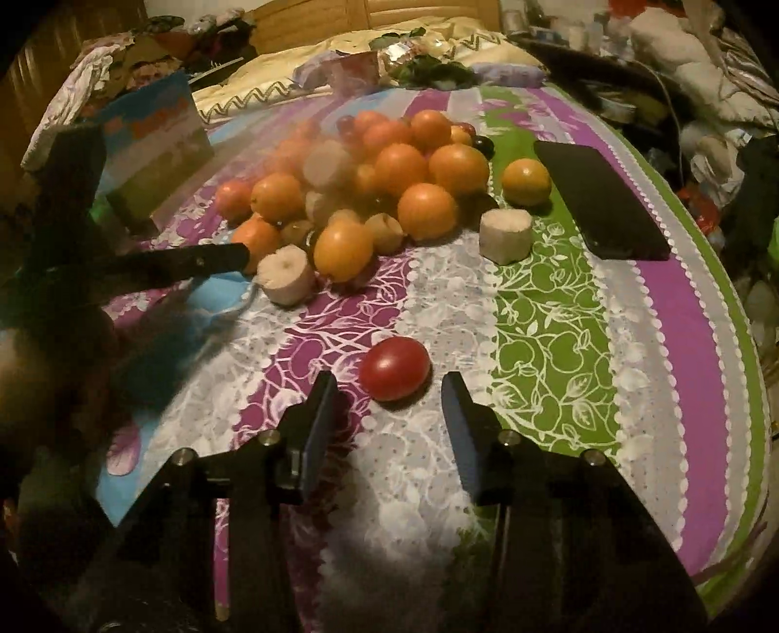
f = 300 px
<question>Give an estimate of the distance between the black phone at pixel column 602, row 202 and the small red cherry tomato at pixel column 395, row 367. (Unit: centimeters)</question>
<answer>approximately 20.2 cm</answer>
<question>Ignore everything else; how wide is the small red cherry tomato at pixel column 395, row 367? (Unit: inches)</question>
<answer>approximately 1.2 in</answer>
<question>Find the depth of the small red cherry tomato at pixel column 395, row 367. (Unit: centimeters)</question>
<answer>approximately 11.4 cm</answer>
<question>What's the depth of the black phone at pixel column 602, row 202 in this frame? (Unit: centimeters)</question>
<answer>approximately 17.4 cm</answer>
